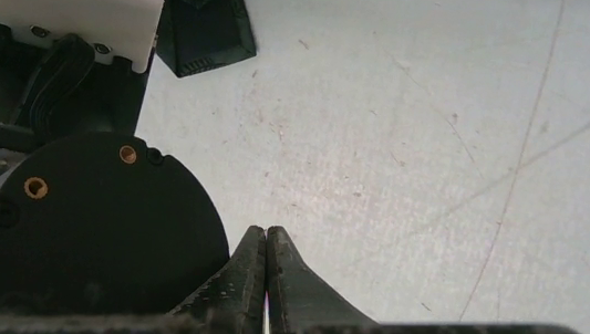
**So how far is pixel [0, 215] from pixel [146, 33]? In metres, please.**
0.079 metres or so.

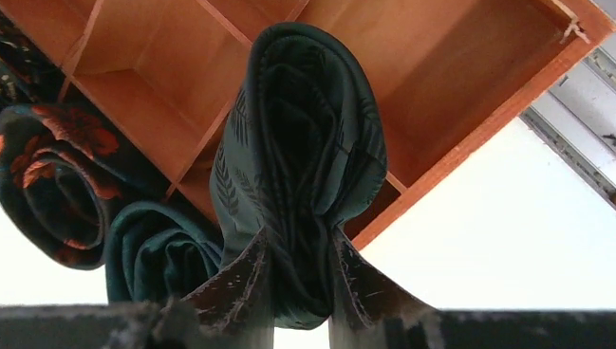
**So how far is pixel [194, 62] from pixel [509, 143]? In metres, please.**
0.177 metres or so.

